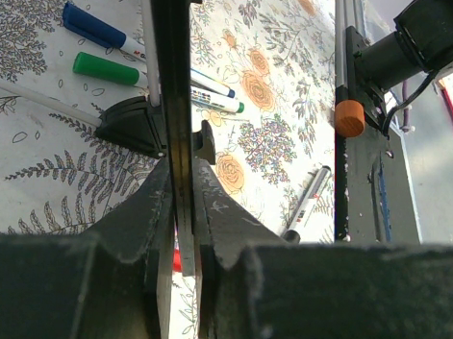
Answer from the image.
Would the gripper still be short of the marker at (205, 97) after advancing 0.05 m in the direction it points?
Yes.

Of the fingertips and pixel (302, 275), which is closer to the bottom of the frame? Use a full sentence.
Pixel (302, 275) is closer to the bottom edge than the fingertips.

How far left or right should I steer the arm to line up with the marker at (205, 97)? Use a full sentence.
To be in line with the marker at (205, 97), the fingertips should slide 0.014 m to the right.

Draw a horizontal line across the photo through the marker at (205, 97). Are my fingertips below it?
Yes.

